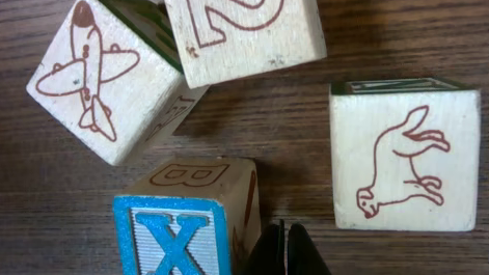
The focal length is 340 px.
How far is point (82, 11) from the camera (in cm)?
7.3
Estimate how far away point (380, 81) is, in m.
0.088
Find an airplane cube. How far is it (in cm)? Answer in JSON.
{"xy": [107, 82], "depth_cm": 7.5}
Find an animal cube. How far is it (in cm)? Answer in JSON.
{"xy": [405, 121], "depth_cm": 6.7}
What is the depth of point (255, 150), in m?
0.106
